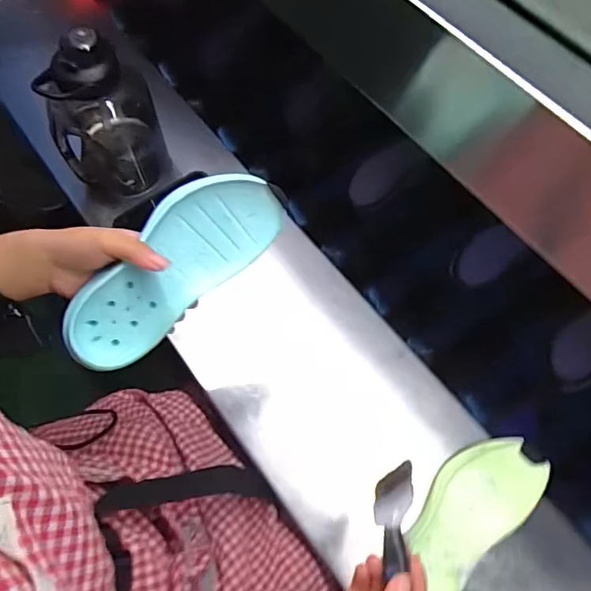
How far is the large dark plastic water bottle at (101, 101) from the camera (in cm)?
70.1
